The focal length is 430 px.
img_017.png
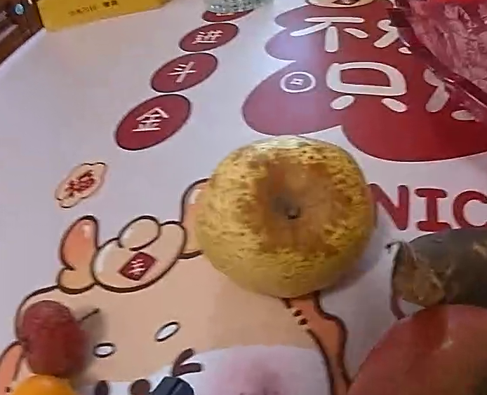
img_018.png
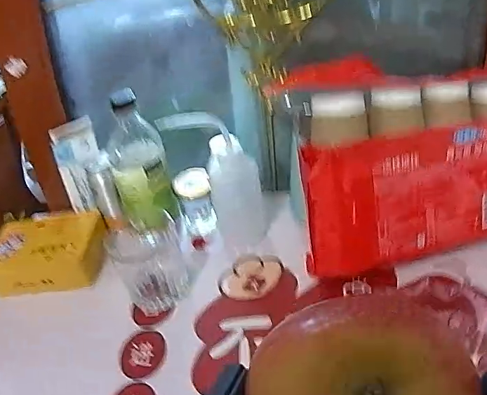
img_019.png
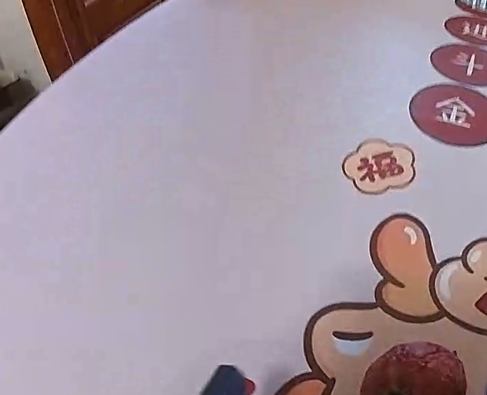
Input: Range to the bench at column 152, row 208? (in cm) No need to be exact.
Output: 21 cm
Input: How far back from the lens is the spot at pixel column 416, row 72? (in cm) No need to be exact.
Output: 26 cm
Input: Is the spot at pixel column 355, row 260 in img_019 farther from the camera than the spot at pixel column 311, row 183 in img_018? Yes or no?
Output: no
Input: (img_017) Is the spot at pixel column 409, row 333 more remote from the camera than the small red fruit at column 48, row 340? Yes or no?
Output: no
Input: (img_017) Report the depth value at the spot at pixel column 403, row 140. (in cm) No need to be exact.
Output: 25 cm
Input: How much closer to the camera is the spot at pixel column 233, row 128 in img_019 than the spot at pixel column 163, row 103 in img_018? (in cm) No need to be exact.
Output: 36 cm
